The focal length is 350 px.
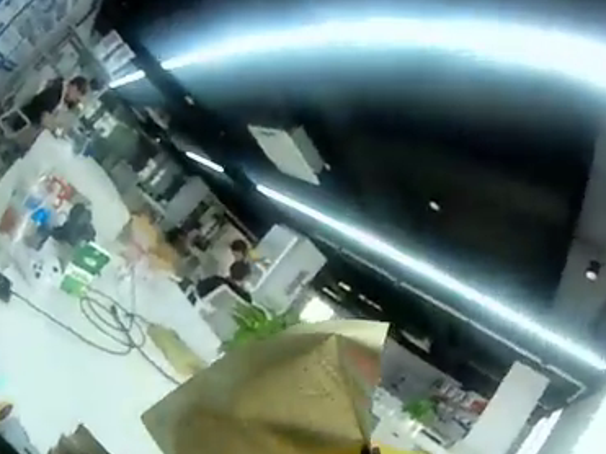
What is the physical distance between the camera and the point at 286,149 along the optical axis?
420.1cm

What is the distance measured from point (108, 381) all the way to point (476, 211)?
3.160 meters

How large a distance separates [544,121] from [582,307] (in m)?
2.350

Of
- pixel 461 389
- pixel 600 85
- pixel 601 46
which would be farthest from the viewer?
pixel 461 389

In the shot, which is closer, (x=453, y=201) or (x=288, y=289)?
(x=453, y=201)

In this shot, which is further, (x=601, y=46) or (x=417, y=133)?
(x=417, y=133)

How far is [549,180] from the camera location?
2.049 meters

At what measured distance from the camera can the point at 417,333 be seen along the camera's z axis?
6.007 metres

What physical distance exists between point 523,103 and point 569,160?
51.3 centimetres

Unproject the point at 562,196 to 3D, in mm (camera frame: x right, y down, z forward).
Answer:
(1884, -298, 2048)

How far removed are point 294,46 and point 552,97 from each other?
2134 mm

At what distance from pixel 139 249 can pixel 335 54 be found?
2.129 meters

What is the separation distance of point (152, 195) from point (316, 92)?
4176 mm

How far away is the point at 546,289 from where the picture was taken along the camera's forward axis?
3.018 metres

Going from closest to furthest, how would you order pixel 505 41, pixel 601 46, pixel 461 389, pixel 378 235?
pixel 601 46 < pixel 505 41 < pixel 378 235 < pixel 461 389

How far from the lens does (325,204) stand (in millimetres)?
4993

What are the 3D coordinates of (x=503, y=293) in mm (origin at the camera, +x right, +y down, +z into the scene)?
(2443, 775, 3682)

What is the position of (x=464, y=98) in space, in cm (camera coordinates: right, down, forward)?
(105.3, -92.8, 210.1)

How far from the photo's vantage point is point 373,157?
3.451 metres

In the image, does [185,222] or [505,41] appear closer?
[505,41]

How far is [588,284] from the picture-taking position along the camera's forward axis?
2.437m

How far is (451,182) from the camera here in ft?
9.504

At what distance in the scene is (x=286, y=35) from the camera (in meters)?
2.749
